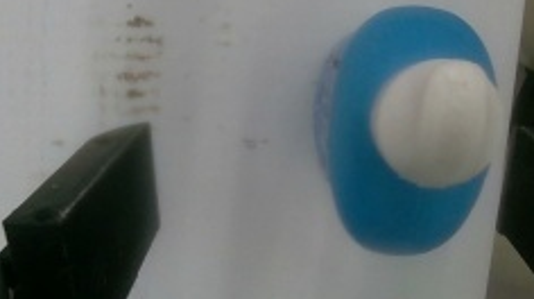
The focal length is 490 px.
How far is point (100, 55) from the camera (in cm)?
31.3
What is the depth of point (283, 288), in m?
0.325
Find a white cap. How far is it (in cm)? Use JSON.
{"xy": [433, 123], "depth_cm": 11.8}
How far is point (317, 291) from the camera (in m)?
0.324
